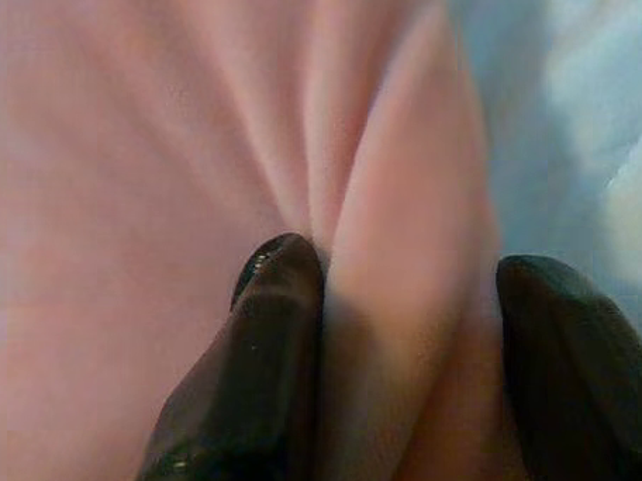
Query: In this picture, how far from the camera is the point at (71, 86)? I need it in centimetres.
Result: 10.8 centimetres.
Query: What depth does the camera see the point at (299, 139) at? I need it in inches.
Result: Depth: 3.9 inches.
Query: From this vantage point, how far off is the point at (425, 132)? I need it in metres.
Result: The point at (425, 132) sits about 0.096 metres away.
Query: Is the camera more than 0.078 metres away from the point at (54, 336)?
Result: yep
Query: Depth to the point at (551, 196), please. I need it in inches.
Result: About 4.2 inches.
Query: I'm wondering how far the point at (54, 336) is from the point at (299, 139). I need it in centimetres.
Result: Just about 5.8 centimetres.
